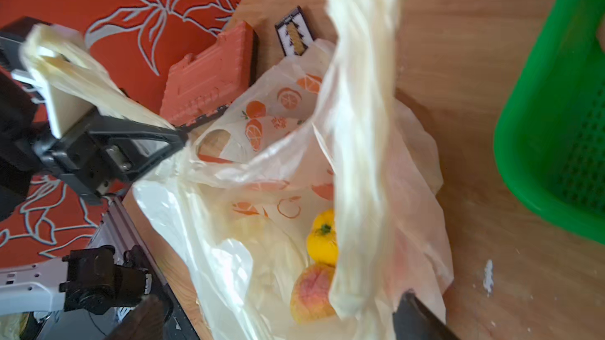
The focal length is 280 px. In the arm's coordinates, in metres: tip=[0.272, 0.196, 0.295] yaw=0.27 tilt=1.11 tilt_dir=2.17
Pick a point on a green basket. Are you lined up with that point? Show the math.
Green basket: pixel (591, 141)
Spot straight below the gripper: (426, 327)
Gap right in the picture ~ 0.183 m
Gap up in the picture ~ 0.141 m
Picture right, in the arm's axes = (cos(yaw), sin(yaw)) = (cos(0.27), sin(0.27)) = (0.964, 0.267)
Picture up, in the arm's axes = (-sin(yaw), cos(yaw)) = (-0.267, 0.964)
Move = gap right * picture right + gap up * picture up = 0.183 * (0.964, 0.267) + 0.141 * (-0.267, 0.964) = (0.139, 0.185) m
Target = tip + move = (0.272, 0.196) + (0.139, 0.185) = (0.411, 0.381) m
Length of the move = sqrt(0.139**2 + 0.185**2) = 0.231 m
Lined up (within 0.02 m)? 0.231 >= 0.02, so no
